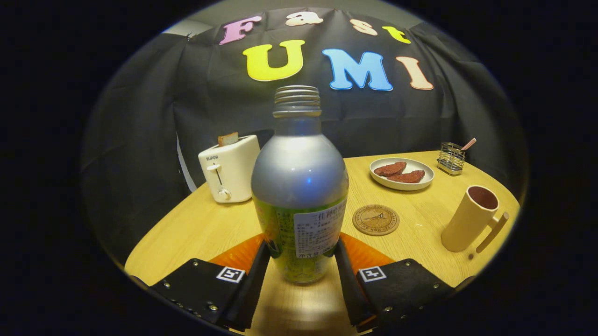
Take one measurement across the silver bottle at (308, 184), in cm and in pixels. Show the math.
Real size ≈ 5.5 cm
Edge pixels: (252, 174), (347, 192)
Apparent size = √((347 - 252)² + (192 - 174)²) = 97 px
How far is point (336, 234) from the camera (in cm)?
10.0
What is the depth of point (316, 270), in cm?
11.2
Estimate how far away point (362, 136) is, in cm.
65.4
